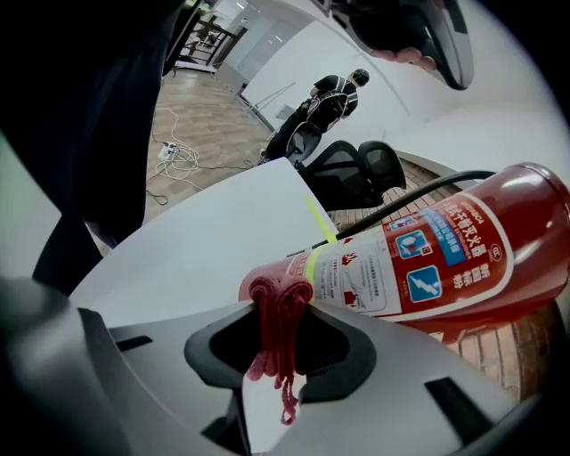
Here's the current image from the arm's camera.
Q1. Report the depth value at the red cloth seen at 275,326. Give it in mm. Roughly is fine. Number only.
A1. 83

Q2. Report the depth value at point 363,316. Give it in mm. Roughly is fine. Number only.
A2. 66

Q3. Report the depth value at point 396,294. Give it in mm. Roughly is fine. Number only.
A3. 66

